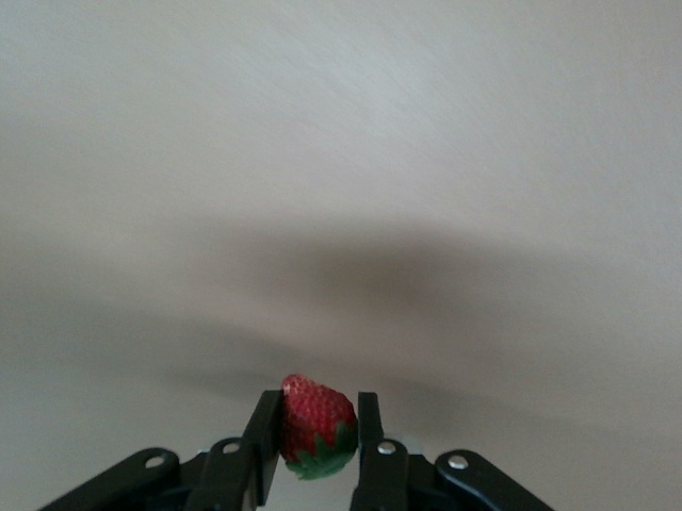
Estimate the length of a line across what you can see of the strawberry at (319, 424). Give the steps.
Real size ≈ 3.0 cm
Opposite edges: (317, 477), (321, 385)
Size in pixels = √((321 - 317)² + (477 - 385)²) = 92 px
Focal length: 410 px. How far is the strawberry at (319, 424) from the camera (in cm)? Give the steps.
Distance from the camera = focal length × real size / size in pixels = 410 × 3.0 / 92 = 13.4 cm
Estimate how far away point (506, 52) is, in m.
0.161
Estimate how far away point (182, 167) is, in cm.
18.1
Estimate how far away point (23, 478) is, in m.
0.222
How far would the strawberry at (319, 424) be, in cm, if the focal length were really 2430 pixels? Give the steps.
Distance from the camera = focal length × real size / size in pixels = 2430 × 3.0 / 92 = 79.2 cm
